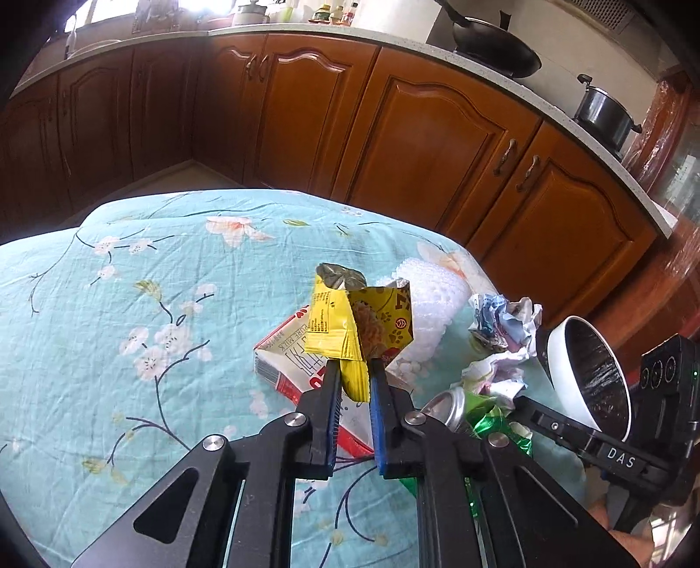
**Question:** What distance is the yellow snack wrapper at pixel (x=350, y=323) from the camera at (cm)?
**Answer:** 11.4 cm

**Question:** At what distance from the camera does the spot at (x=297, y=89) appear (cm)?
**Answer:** 70.7 cm

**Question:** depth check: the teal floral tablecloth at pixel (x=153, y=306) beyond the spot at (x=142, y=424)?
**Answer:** yes

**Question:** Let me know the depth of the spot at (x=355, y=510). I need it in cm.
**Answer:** 12.8 cm

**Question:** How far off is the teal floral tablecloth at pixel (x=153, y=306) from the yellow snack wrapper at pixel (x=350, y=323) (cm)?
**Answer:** 16.6 cm

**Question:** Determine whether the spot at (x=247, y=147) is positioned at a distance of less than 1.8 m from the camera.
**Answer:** yes

